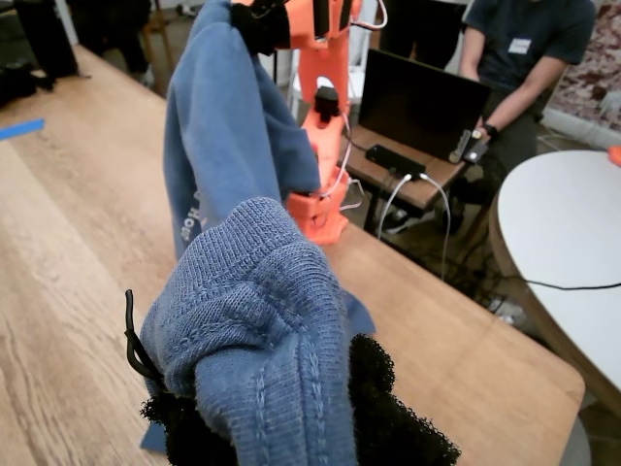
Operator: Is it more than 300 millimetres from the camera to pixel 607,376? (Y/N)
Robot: Y
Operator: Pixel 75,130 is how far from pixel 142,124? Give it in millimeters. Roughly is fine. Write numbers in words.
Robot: One hundred twenty-nine millimetres
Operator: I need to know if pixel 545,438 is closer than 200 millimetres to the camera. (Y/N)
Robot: N
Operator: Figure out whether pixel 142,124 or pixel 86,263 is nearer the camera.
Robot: Pixel 86,263
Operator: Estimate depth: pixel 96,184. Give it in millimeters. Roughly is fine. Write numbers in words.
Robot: Five hundred eighty-five millimetres
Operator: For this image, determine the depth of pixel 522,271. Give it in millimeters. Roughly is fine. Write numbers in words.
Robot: Five hundred twelve millimetres
